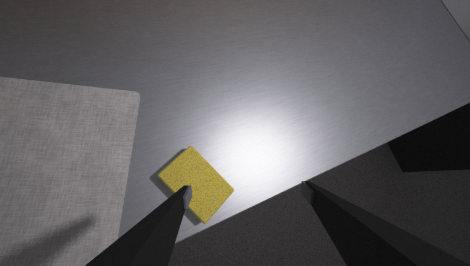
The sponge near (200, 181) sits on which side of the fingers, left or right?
Left.
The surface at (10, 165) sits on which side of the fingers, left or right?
Left.
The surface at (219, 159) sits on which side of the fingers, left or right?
Left.
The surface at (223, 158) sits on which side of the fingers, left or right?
Left.
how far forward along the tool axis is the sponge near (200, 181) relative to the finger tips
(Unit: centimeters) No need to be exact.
12 centimeters.
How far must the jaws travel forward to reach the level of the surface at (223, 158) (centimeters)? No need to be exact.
17 centimeters.
